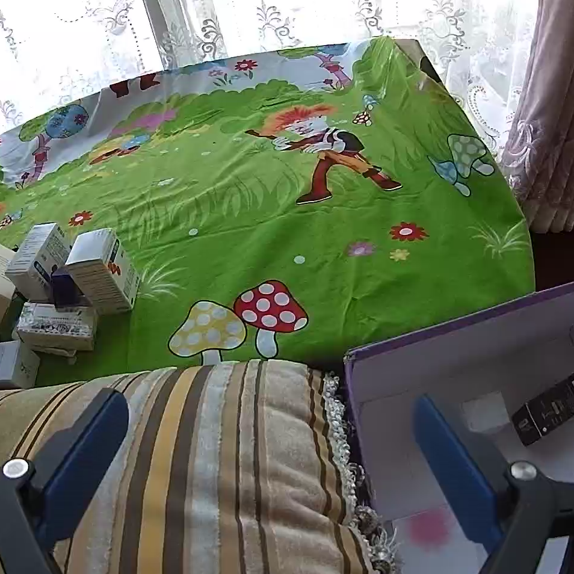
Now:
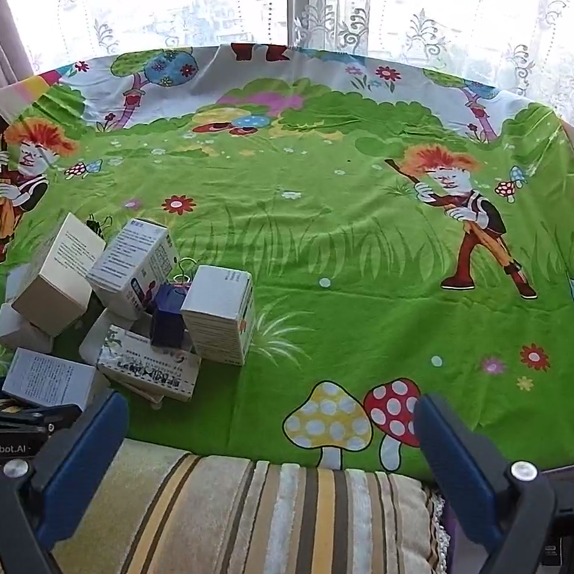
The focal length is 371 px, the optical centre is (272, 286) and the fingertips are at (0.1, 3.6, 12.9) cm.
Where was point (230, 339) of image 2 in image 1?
[106, 280]
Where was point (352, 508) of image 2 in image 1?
[208, 379]
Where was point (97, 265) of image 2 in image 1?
[11, 262]
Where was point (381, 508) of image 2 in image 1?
[242, 376]
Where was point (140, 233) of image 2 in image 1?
[39, 232]
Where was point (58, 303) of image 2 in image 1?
out of view
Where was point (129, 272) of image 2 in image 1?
[32, 258]
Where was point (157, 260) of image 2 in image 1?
[54, 248]
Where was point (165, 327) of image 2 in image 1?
[62, 290]
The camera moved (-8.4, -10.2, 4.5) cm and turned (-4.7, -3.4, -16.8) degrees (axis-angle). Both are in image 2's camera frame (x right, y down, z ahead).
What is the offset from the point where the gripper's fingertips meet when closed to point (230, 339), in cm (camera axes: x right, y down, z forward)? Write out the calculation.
In image 1: (106, 280)
Lens distortion: large, but it mostly cancels out here
Corrected for the turn = (106, 280) rotated by (4.7, 3.4, 16.8) degrees = (143, 206)
Disparity in y = 206 − 339 = -133 px
Pixels from centre = 206 − 286 = -80 px
Depth = (focal length × move down − pixels from centre × move ahead) / disparity = (371 × (-10.2) − (-80) × 4.5) / (-133) = (-3784.2 − (-360)) / (-133) = -3424.2 / (-133) = 25.7 cm
Right of the camera = (x − centre x) × depth / focal length = (230 − 272) × 25.7 / 371 = -2.9 cm
Down from the camera = (y − centre y) × depth / focal length = (339 − 286) × 25.7 / 371 = 3.7 cm
Offset = (right, down, depth) − fingertips = (-2.9, 3.7, 25.7) − (0.1, 3.6, 12.9) = (-3.0, 0.1, 12.8) cm
Is that point where the fingertips would close? no
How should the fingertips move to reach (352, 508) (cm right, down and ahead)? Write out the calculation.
In image 1: (208, 379)
Lens distortion: too large to triangulate
Estimated depth ≈ 18.3 cm
Right of the camera ≈ 4.6 cm
Down from the camera ≈ 12.9 cm
Offset = (right, down, depth) − fingertips = (4.6, 12.9, 18.3) − (0.1, 3.6, 12.9) = (4.5, 9.3, 5.4) cm
Is that point where the fingertips would close? no
